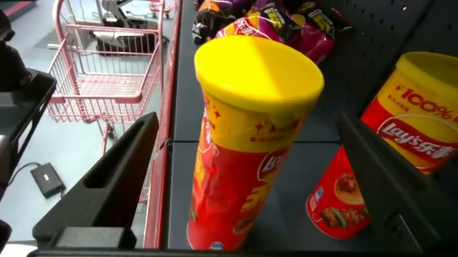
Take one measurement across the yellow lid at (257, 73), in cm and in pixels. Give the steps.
Physical size ≈ 6.4 cm
Edges: (195, 58), (321, 90)
Size in the image = sqrt((321 - 195)^2 + (90 - 58)^2) = 130 px
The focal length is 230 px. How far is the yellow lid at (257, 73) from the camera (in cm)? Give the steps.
Distance = focal length * physical size / size in the image = 230 * 6.4 / 130 = 11.3 cm
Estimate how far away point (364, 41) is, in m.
0.362
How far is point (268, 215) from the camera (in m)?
0.291
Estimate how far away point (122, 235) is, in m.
0.064
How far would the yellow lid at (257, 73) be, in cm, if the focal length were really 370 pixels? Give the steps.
Distance = focal length * physical size / size in the image = 370 * 6.4 / 130 = 18.2 cm
